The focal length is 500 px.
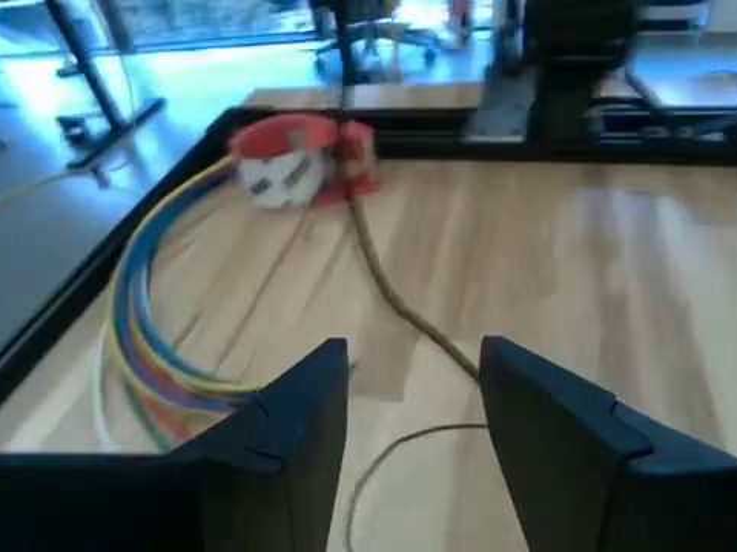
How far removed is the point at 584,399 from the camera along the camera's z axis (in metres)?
0.073

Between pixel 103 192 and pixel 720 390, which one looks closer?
pixel 720 390

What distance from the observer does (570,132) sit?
44.7 centimetres

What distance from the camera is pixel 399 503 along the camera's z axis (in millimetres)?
254

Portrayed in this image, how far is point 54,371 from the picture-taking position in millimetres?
349

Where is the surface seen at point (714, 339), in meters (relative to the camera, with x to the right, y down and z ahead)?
(0.210, 0.039, 0.302)

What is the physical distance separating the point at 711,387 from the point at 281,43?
145.67 inches

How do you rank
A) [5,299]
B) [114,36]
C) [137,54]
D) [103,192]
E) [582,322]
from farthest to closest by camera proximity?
[137,54] > [114,36] > [103,192] > [5,299] > [582,322]

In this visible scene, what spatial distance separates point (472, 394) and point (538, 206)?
198 millimetres

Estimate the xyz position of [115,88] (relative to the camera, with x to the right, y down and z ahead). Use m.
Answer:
(-1.591, -1.184, 3.087)

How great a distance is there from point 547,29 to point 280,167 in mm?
241

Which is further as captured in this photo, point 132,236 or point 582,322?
point 132,236

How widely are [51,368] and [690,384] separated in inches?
16.48

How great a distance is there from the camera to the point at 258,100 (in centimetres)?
66.8

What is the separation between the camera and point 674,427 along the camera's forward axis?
26.6 centimetres

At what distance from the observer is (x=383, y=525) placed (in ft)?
0.810

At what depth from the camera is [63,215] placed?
2.199m

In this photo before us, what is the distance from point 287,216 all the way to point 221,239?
0.063 meters

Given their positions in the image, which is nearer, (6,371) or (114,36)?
(6,371)

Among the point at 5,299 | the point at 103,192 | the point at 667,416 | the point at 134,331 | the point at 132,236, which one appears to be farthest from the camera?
the point at 103,192

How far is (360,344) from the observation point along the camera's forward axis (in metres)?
0.335

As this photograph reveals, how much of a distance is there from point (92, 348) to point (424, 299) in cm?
24.7

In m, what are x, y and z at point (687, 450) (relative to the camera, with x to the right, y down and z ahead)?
(0.038, 0.021, 0.059)
